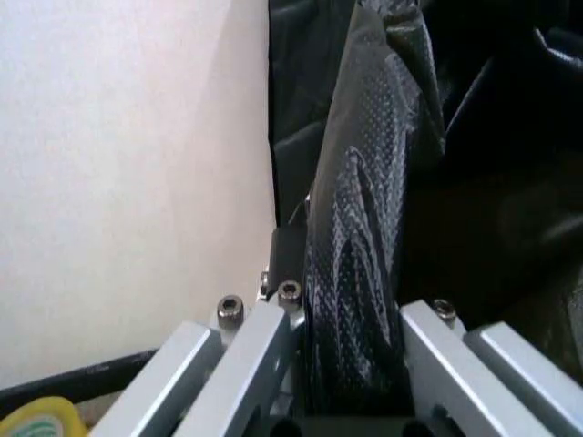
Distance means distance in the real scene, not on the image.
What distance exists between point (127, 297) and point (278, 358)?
40.8 centimetres

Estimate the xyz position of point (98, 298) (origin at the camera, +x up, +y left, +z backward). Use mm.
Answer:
(-82, 264, -406)

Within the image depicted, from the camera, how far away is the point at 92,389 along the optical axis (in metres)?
0.47

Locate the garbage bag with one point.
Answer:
[356,264]

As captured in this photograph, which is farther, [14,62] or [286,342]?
[14,62]

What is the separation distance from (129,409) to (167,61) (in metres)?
0.31

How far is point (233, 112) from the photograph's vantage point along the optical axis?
0.35 m

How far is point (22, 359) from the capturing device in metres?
0.42

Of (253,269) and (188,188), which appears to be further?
(253,269)

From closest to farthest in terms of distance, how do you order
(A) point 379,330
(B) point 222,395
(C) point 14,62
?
(B) point 222,395 → (A) point 379,330 → (C) point 14,62

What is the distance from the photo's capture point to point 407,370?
0.268 feet

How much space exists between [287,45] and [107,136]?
0.21m

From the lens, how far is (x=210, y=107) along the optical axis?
340mm

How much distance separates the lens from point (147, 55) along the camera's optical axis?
0.31 meters

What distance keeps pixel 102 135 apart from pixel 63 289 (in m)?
0.18

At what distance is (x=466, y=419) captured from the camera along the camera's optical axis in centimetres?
6.1

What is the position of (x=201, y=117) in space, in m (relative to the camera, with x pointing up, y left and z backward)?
(0.088, 0.102, -0.342)

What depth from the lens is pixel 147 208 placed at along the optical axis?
37.0 centimetres
